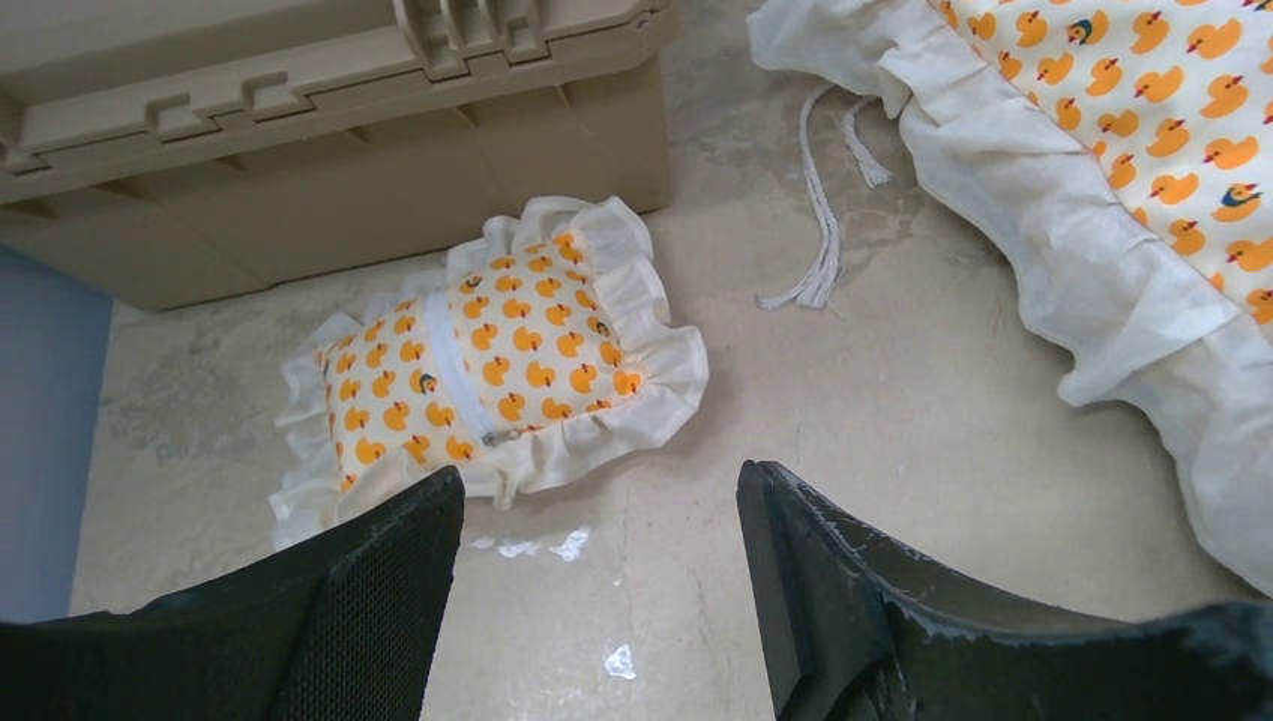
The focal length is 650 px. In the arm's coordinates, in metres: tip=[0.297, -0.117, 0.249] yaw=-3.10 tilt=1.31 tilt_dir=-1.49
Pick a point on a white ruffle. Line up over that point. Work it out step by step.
White ruffle: pixel (536, 461)
Going straight down, the gripper lands at: (694, 600)
Error right in the image ≈ -0.079 m
Error up in the image ≈ 0.066 m
Image right, in the arm's axes = (cos(yaw), sin(yaw)) = (cos(-3.10), sin(-3.10)) = (-0.999, -0.042)
Image up, in the arm's axes = (-sin(yaw), cos(yaw)) = (0.042, -0.999)
Move = error right * image right + error up * image up = -0.079 * (-0.999, -0.042) + 0.066 * (0.042, -0.999) = (0.082, -0.063) m
New position = tip + move = (0.297, -0.117) + (0.082, -0.063) = (0.379, -0.180) m
Length of the move = sqrt(0.082^2 + (-0.063)^2) = 0.103 m
Lined up before moving (within 0.02 m)? 0.103 >= 0.02, so no
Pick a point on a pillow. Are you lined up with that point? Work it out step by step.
Pillow: pixel (515, 371)
Going straight down, the gripper lands at: (694, 600)
Error right in the image ≈ -0.090 m
Error up in the image ≈ 0.115 m
Image right, in the arm's axes = (cos(yaw), sin(yaw)) = (cos(-3.10), sin(-3.10)) = (-0.999, -0.042)
Image up, in the arm's axes = (-sin(yaw), cos(yaw)) = (0.042, -0.999)
Move = error right * image right + error up * image up = -0.090 * (-0.999, -0.042) + 0.115 * (0.042, -0.999) = (0.095, -0.111) m
New position = tip + move = (0.297, -0.117) + (0.095, -0.111) = (0.392, -0.228) m
Length of the move = sqrt(0.095^2 + (-0.111)^2) = 0.146 m
Lined up (within 0.02 m)? 0.146 >= 0.02, so no
